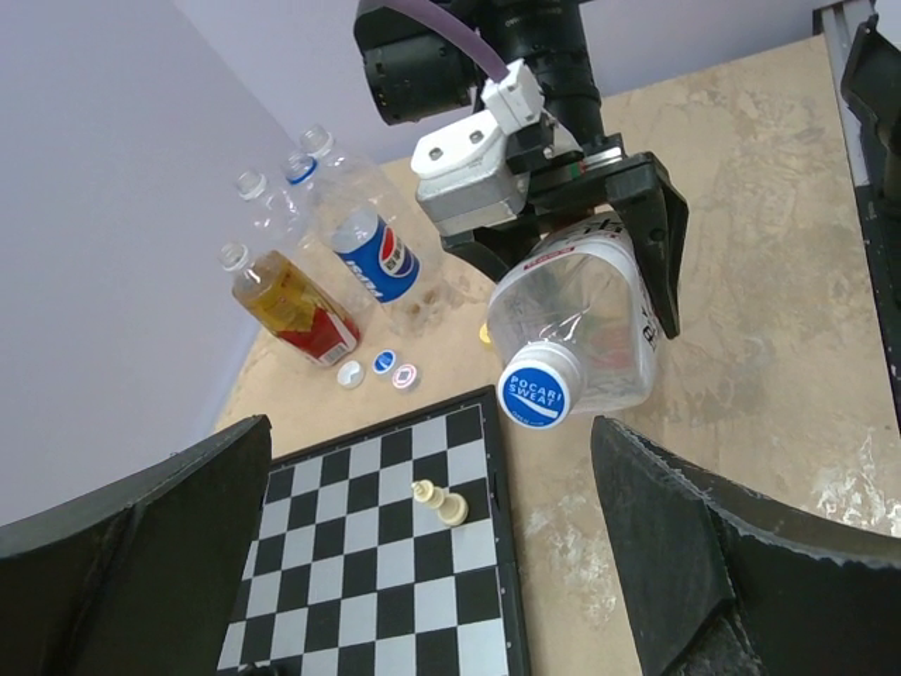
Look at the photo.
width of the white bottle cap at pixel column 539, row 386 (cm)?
That'd be about 2.9 cm.
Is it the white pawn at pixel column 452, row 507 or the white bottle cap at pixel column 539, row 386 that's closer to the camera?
It's the white bottle cap.
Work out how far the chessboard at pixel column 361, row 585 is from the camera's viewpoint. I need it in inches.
Close to 17.8 in.
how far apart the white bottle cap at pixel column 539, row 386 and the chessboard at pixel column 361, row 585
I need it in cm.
roughly 32.5 cm
